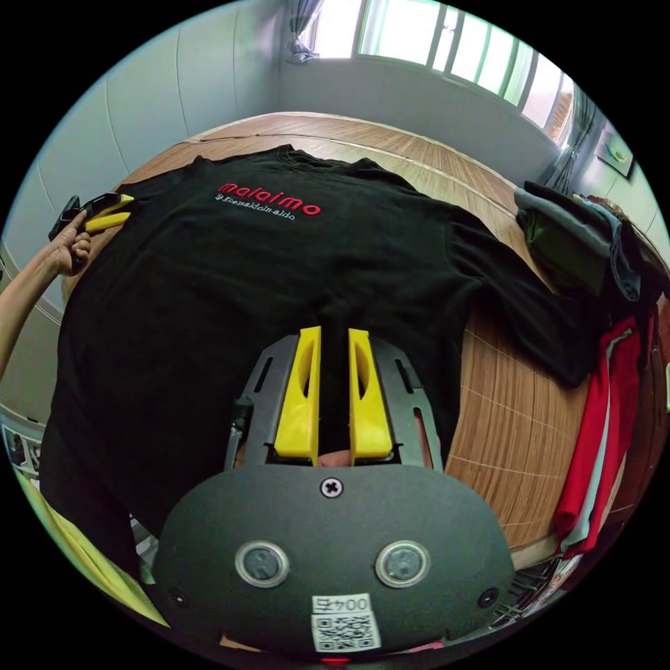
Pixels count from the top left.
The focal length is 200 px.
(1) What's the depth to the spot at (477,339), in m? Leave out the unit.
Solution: 0.207
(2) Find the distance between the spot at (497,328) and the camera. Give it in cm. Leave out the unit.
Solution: 21.9
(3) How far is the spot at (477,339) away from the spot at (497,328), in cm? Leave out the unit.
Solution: 5.7
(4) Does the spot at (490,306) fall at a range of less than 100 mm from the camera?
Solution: nope
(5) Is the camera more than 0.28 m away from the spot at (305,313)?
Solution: nope
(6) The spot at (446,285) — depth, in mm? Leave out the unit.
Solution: 217
